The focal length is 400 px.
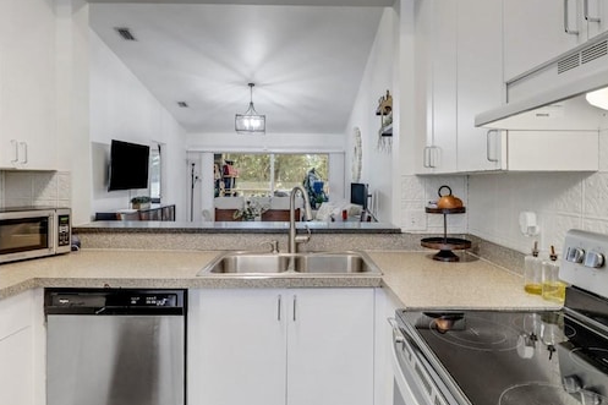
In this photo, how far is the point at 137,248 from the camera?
2258 millimetres

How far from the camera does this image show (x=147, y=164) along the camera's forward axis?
5.29 meters

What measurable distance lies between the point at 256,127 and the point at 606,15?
4925mm

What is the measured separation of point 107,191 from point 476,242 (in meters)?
3.83

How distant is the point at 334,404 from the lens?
167cm

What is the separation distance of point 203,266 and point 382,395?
95 cm

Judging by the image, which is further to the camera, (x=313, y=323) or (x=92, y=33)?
(x=92, y=33)

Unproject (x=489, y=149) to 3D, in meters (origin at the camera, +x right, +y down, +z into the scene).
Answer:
(0.60, -0.17, 1.29)

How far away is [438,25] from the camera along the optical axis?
179 cm

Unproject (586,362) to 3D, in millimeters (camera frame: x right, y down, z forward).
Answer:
(641, 363, 903)

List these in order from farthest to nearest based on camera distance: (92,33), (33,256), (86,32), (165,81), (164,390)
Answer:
(165,81)
(92,33)
(86,32)
(33,256)
(164,390)

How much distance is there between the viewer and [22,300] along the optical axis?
1595mm

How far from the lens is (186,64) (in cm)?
508

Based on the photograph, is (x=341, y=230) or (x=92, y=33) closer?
(x=341, y=230)

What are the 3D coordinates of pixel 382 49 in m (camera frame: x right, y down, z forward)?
(0.76, -1.49, 3.87)

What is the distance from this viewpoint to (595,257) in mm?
1082

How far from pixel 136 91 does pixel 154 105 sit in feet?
2.60

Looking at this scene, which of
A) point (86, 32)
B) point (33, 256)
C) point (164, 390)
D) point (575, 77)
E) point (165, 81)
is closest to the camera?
point (575, 77)

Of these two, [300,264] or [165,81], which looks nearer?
[300,264]

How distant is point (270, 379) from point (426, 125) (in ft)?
4.52

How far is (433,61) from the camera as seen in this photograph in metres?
1.86

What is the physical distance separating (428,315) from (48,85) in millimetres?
2211

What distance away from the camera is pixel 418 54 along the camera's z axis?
2.10m
